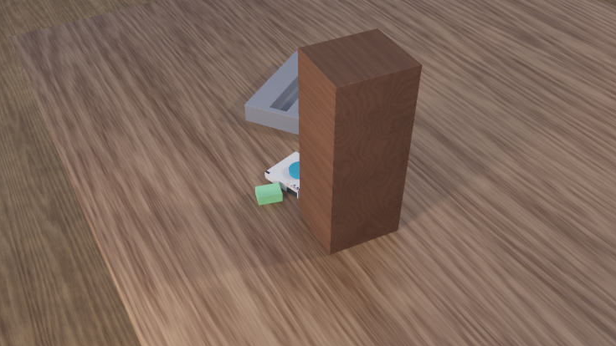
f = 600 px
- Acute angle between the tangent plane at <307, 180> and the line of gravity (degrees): 0°
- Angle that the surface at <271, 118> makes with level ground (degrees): 90°
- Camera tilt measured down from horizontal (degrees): 40°
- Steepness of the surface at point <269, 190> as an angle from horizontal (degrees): 1°
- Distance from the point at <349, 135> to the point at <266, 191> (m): 0.207 m
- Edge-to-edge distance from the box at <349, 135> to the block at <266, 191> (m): 0.030 m
